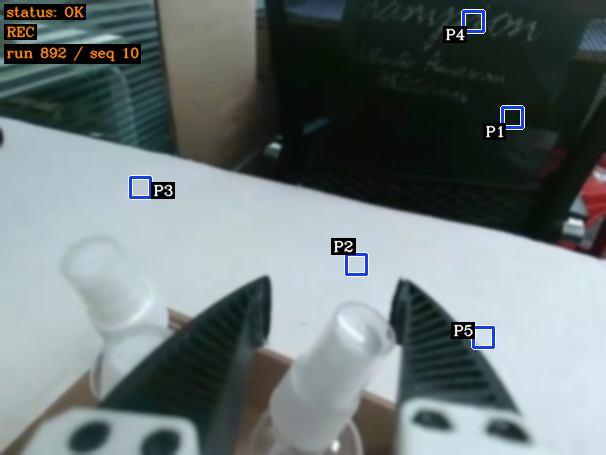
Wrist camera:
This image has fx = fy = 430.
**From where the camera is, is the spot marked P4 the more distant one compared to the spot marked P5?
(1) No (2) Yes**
2

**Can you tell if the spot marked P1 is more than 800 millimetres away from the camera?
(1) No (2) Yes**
1

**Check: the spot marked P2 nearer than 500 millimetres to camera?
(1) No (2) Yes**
2

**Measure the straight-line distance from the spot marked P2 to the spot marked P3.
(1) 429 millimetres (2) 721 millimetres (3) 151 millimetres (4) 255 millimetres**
4

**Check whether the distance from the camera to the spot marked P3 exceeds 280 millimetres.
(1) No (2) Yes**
2

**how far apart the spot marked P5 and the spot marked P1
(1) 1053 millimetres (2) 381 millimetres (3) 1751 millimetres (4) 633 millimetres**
2

